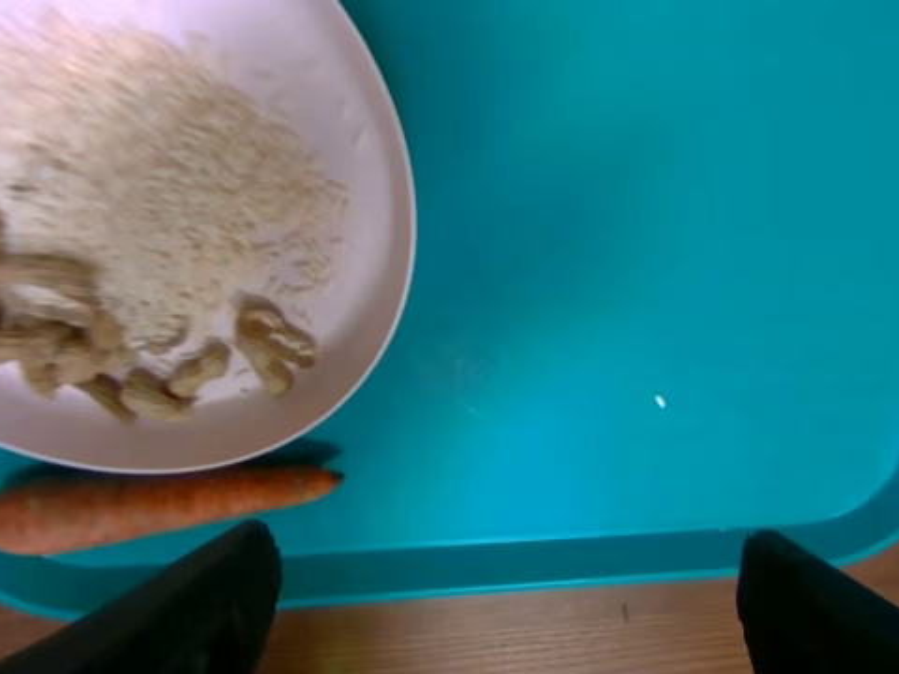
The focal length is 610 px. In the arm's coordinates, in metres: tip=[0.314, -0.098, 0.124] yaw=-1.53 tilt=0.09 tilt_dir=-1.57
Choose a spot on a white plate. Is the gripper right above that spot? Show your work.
White plate: at (291, 40)
Spot straight below the gripper: (473, 270)
Error right in the image ≈ -0.050 m
Error up in the image ≈ 0.071 m
Image right, in the arm's axes = (cos(yaw), sin(yaw)) = (cos(-1.53), sin(-1.53)) = (0.041, -0.999)
Image up, in the arm's axes = (-sin(yaw), cos(yaw)) = (0.999, 0.041)
Move = error right × image right + error up × image up = -0.050 × (0.041, -0.999) + 0.071 × (0.999, 0.041) = (0.069, 0.053) m
New position = tip + move = (0.314, -0.098) + (0.069, 0.053) = (0.383, -0.045) m
Length of the move = √(0.069² + 0.053²) = 0.087 m
Lined up (within 0.02 m)? 0.087 ≥ 0.02, so no
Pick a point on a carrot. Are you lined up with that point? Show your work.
Carrot: at (53, 515)
Spot straight below the gripper: (473, 270)
Error right in the image ≈ -0.152 m
Error up in the image ≈ -0.081 m
Image right, in the arm's axes = (cos(yaw), sin(yaw)) = (cos(-1.53), sin(-1.53)) = (0.041, -0.999)
Image up, in the arm's axes = (-sin(yaw), cos(yaw)) = (0.999, 0.041)
Move = error right × image right + error up × image up = -0.152 × (0.041, -0.999) + (-0.081) × (0.999, 0.041) = (-0.087, 0.149) m
New position = tip + move = (0.314, -0.098) + (-0.087, 0.149) = (0.227, 0.051) m
Length of the move = √((-0.087)² + 0.149²) = 0.173 m
Lined up (within 0.02 m)? 0.173 ≥ 0.02, so no
